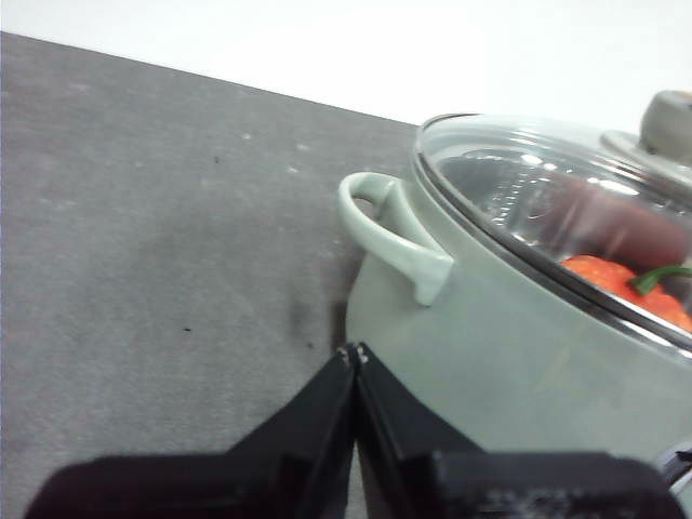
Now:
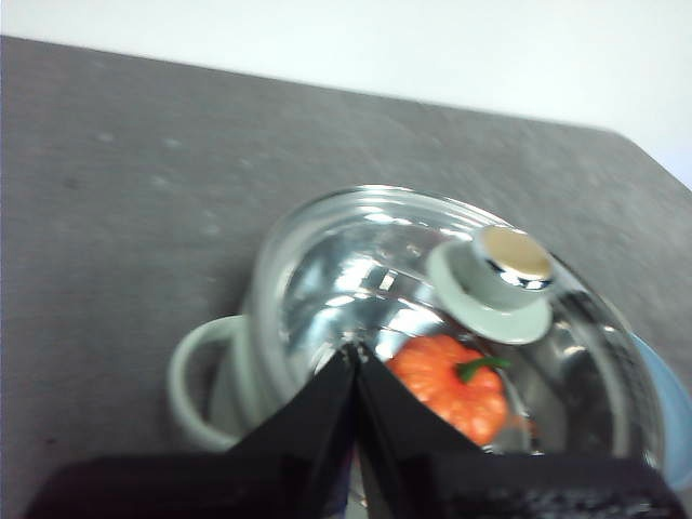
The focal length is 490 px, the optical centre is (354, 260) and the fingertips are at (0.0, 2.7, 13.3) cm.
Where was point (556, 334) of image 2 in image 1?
out of view
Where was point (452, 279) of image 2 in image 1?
[636, 144]
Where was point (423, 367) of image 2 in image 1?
[592, 271]
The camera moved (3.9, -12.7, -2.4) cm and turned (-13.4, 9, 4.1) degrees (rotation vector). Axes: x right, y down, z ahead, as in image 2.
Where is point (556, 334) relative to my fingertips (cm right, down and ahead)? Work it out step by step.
In image 1: out of view, so can't triangulate
Estimated depth ≈ 34.7 cm
Right of the camera = (x - centre x) · depth / focal length = (556 - 354) · 34.7 / 490 = 14.3 cm
Down from the camera = (y - centre y) · depth / focal length = (334 - 260) · 34.7 / 490 = 5.2 cm
Offset = (right, down, depth) - fingertips = (14.3, 5.2, 34.7) - (0.0, 2.7, 13.3) = (14.3, 2.5, 21.4) cm
Between the fingers? no
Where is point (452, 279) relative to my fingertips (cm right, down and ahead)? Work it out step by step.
In image 1: (636, 144)
Lens distortion: small
Corrected for the turn = (636, 144) rotated by (13.4, -9, -4.1) degrees = (548, 9)
Parallax in y = 9 - 279 = -270 px
Pixels from centre = 9 - 260 = -251 px
Depth = (focal length · move down - pixels from centre · move ahead) / parallax = (490 · (-12.7) - (-251) · (-2.4)) / (-270) = (-6223 - 602.4) / (-270) = -6825.4 / (-270) = 25.3 cm
Right of the camera = (x - centre x) · depth / focal length = (452 - 354) · 25.3 / 490 = 5.1 cm
Down from the camera = (y - centre y) · depth / focal length = (279 - 260) · 25.3 / 490 = 1.0 cm
Offset = (right, down, depth) - fingertips = (5.1, 1.0, 25.3) - (0.0, 2.7, 13.3) = (5.1, -1.7, 12.0) cm
Between the fingers? no
